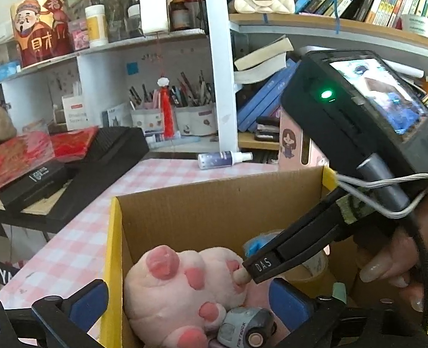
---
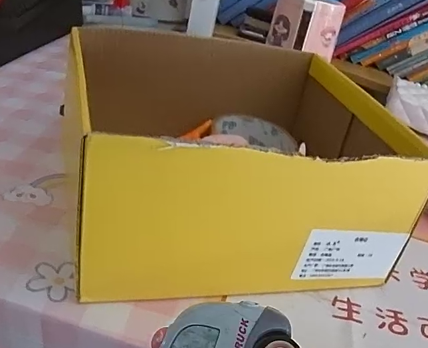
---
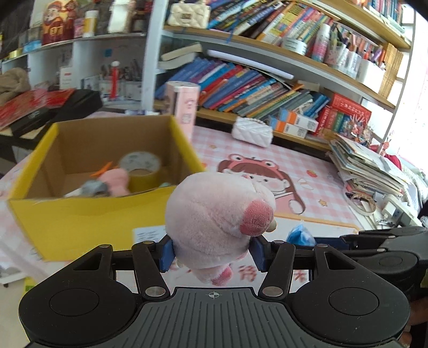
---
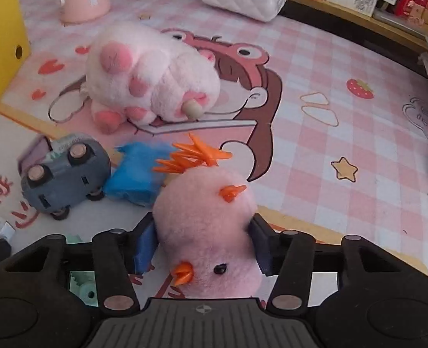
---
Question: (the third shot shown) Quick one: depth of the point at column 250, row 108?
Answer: 686 millimetres

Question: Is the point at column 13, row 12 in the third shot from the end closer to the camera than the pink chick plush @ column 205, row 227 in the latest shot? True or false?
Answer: false

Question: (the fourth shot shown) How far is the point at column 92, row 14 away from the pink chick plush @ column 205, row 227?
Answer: 367 millimetres

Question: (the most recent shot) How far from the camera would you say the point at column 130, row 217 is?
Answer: 179 millimetres

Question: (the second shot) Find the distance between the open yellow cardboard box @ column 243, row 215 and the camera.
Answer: 289 millimetres

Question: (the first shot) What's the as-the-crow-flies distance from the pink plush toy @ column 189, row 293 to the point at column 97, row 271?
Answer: 201 millimetres

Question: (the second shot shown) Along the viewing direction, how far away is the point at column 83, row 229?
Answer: 263 millimetres

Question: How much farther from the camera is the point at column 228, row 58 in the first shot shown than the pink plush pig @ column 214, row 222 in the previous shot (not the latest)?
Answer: 444 millimetres

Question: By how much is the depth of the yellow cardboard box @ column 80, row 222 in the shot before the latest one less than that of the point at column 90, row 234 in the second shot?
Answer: 91 millimetres

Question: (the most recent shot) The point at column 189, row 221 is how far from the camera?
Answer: 119 millimetres

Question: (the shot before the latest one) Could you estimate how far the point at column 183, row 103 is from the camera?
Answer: 428 millimetres

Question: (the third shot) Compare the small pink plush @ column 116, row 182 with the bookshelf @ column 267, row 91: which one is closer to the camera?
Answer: the small pink plush

